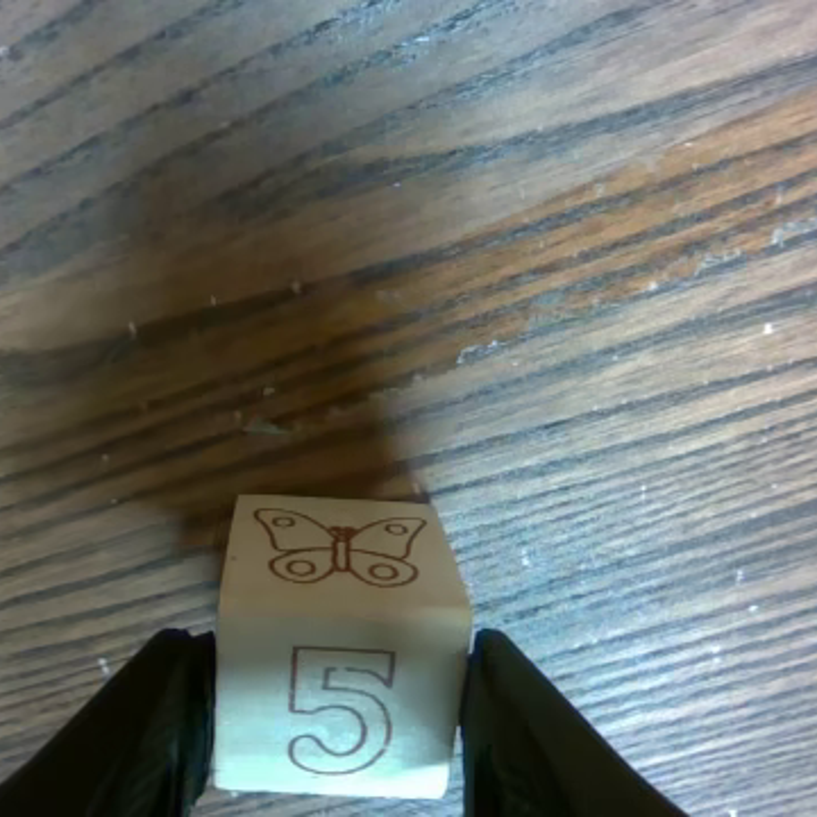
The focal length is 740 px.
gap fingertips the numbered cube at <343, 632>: 0.012 m
